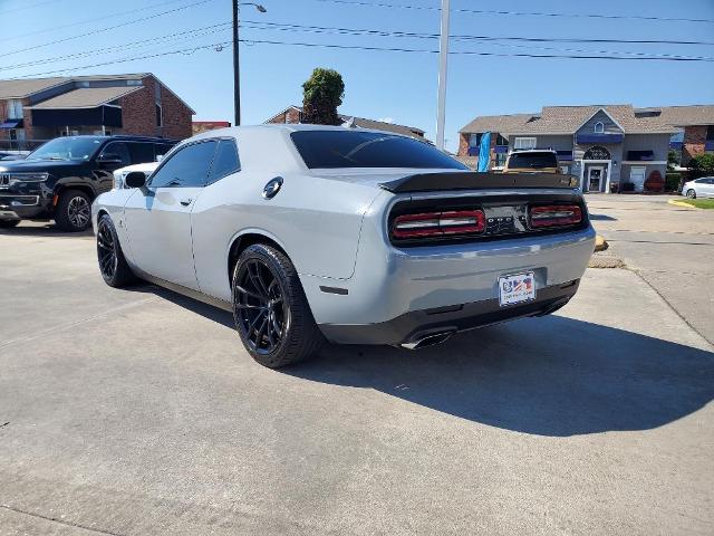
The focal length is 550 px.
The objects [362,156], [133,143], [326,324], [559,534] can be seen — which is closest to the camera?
[559,534]

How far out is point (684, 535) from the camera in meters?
1.87

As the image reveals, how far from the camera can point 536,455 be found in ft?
7.82

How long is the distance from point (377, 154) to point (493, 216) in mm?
1160

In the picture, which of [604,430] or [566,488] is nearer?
[566,488]

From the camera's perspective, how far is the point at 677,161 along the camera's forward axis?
5434 centimetres

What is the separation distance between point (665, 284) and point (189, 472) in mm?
5684

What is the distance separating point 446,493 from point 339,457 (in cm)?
50

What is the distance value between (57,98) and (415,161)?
50.6 metres

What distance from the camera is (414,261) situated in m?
2.57

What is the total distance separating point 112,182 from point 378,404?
910 centimetres

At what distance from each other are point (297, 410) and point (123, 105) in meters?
46.4

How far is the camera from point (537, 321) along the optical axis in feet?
14.9

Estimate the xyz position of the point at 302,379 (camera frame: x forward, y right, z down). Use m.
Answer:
(3.22, -0.32, 0.66)

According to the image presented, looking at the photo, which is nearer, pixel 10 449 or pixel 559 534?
pixel 559 534

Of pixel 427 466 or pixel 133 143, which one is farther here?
pixel 133 143

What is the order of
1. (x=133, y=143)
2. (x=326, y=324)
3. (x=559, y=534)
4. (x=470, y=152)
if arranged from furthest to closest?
(x=470, y=152), (x=133, y=143), (x=326, y=324), (x=559, y=534)

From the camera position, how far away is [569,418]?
8.96 feet

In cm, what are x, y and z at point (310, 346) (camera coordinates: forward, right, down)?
(318, -27, 46)

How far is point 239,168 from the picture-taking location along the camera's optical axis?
3.63 meters

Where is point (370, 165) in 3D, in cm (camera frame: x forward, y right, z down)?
(356, 9, -67)

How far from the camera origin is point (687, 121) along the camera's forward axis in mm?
56031

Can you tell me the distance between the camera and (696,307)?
5.02m
